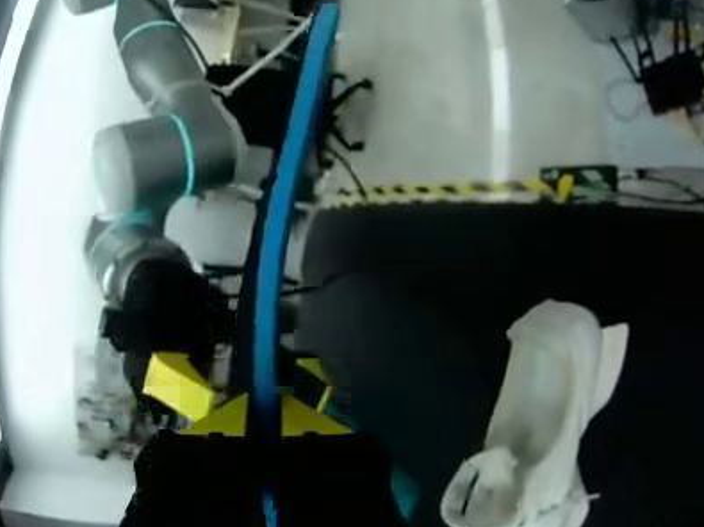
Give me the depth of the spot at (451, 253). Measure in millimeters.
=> I'd estimate 481 millimeters.
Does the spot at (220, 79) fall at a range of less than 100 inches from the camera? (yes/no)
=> Yes
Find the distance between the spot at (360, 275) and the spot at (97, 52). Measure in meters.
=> approx 3.075 meters
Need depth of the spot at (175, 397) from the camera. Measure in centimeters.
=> The spot at (175, 397) sits about 16.0 centimeters away.
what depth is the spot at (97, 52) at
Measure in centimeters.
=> Looks like 218.6 centimeters.
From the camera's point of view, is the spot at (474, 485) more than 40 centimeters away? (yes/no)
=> No
